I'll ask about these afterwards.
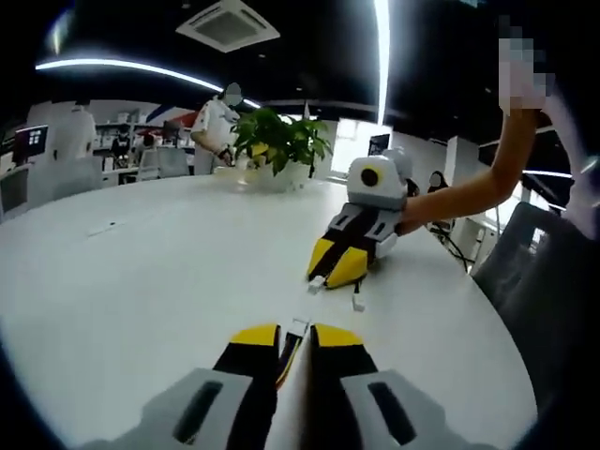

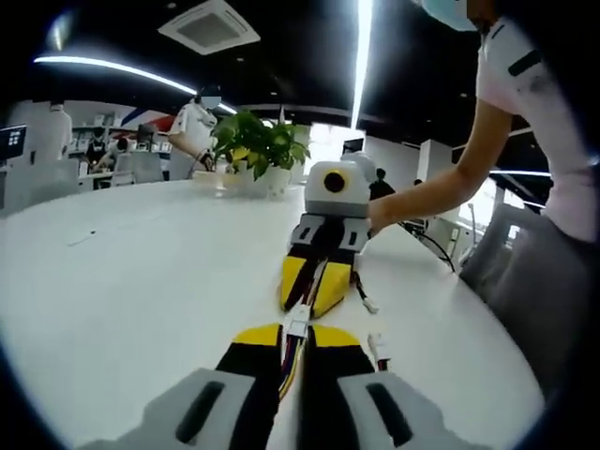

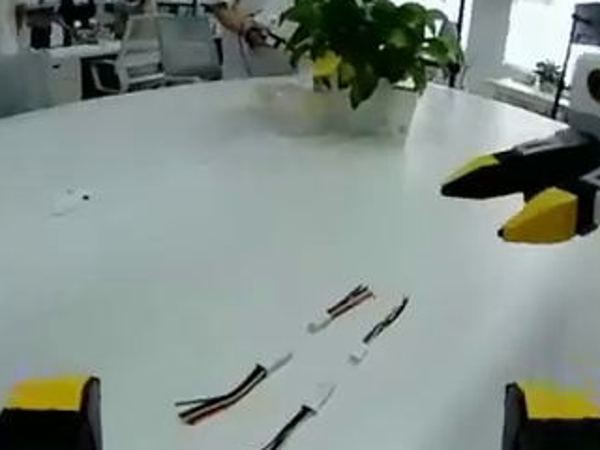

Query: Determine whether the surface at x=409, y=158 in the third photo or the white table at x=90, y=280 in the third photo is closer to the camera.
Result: white table at x=90, y=280 in the third photo
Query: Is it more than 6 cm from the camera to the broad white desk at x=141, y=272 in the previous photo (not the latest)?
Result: Yes
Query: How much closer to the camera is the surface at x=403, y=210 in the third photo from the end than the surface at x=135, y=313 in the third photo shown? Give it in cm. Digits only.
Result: 4.4
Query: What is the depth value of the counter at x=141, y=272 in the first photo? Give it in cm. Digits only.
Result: 14.6
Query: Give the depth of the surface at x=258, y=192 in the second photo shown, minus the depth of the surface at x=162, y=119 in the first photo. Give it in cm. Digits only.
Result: -338.4
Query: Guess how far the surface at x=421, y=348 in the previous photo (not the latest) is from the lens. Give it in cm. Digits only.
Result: 11.2
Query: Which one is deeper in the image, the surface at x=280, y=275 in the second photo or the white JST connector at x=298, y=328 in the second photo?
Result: surface at x=280, y=275 in the second photo
